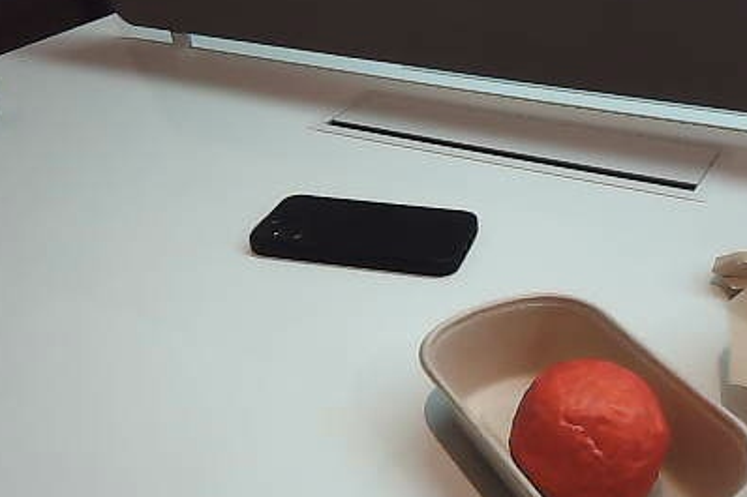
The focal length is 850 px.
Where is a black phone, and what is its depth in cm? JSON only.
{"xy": [413, 239], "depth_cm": 63.2}
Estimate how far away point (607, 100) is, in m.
0.866
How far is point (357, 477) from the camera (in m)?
0.449
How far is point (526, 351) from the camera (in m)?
0.501
